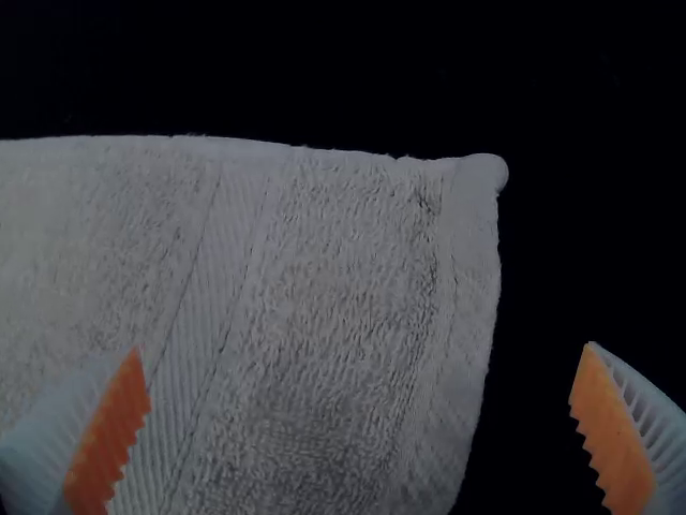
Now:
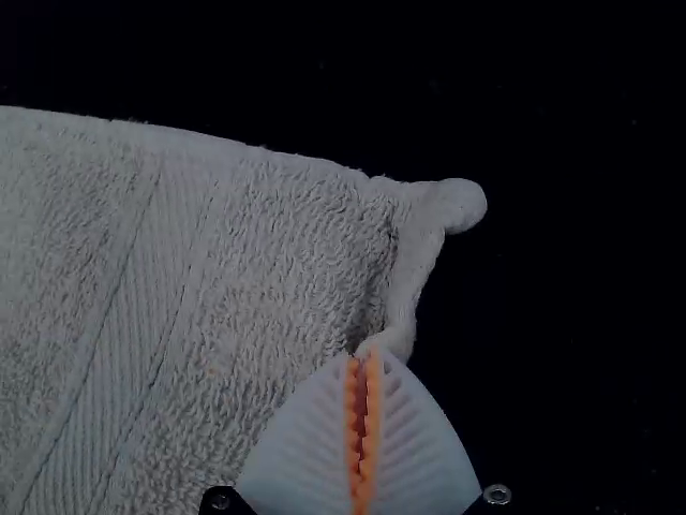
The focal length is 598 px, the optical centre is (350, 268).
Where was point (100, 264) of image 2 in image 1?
[175, 256]
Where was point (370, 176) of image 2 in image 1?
[396, 158]
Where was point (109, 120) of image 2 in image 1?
[170, 137]
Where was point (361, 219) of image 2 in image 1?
[393, 194]
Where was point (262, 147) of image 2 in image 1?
[304, 146]
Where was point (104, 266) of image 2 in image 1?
[178, 257]
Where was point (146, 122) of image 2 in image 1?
[203, 135]
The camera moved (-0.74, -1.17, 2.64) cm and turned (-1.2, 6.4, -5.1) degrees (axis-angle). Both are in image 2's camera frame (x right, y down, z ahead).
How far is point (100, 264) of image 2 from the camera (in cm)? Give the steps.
Same point in image 1: (175, 256)
Lens distortion: too large to triangulate
Estimated depth ≈ 13.4 cm
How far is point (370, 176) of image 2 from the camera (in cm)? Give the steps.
Same point in image 1: (396, 158)
Lens distortion: small
Without the rotation = (396, 158) rotated by (1.2, -6.4, 5.1) degrees = (339, 147)
Parallax in x = 339 - 370 = -31 px
Pixels from centre = 339 - 350 = -11 px
Depth = (focal length * move right - pixels from centre * move ahead) / parallax = (598 * (-0.74) - (-11) * 2.64) / (-31) = (-442.52 - (-29.04)) / (-31) = -413.48 / (-31) = 13.3 cm
